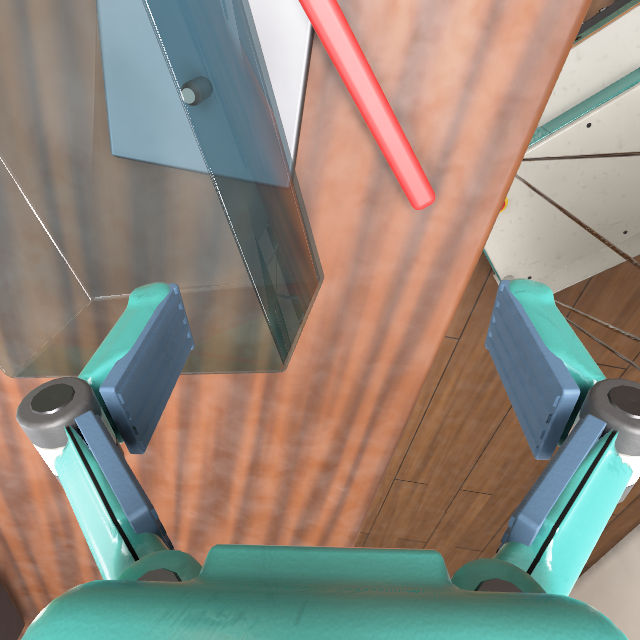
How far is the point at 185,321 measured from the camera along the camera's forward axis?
5.42 inches

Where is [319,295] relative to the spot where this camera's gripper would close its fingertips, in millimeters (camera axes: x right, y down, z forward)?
(-5, -24, 325)

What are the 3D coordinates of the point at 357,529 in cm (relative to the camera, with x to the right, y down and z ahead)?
(6.1, 34.0, 71.9)

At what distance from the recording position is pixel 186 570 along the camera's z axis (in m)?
0.07

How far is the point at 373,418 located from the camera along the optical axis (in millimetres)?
565

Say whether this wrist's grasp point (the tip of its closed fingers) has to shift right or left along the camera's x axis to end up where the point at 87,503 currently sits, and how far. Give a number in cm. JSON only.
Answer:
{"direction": "left", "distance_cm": 4.9}

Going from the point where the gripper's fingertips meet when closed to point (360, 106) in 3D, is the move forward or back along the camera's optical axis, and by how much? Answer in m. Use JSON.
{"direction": "forward", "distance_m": 0.202}

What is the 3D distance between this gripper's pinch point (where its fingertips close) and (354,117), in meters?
0.28

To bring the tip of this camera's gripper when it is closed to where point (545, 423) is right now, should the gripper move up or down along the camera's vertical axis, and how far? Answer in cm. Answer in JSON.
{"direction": "down", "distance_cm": 2.5}

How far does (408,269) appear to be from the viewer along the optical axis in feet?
1.44

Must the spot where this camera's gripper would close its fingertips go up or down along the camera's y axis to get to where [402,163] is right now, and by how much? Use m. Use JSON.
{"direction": "up", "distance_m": 0.126}

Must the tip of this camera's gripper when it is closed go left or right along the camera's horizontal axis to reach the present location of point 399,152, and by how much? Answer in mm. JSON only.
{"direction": "right", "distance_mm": 59}

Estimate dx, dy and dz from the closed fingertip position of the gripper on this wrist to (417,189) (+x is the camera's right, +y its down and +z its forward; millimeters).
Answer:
(77, -109, 238)

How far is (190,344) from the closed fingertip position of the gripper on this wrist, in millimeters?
47

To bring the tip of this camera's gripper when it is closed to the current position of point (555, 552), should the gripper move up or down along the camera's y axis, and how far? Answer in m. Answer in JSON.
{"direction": "down", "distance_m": 0.039}

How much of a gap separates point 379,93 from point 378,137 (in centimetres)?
3.1

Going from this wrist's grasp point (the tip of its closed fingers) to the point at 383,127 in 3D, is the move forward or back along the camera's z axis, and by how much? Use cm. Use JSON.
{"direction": "forward", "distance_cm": 21.0}

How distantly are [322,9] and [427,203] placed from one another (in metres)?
0.16

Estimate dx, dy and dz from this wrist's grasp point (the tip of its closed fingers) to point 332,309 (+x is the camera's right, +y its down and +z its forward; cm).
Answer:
(0.8, -1.0, 33.5)

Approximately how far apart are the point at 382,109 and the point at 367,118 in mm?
13
